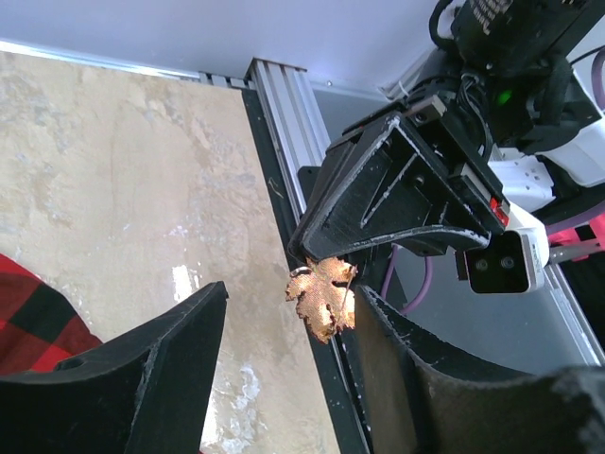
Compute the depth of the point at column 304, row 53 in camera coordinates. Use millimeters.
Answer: 588 millimetres.
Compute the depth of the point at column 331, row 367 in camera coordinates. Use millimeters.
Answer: 425 millimetres.
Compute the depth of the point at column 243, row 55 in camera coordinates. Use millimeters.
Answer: 556 millimetres.
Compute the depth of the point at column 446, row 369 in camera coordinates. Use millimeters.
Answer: 68 millimetres.
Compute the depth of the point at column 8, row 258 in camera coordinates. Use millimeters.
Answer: 300 millimetres.
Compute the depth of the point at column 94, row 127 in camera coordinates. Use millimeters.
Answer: 400 millimetres.
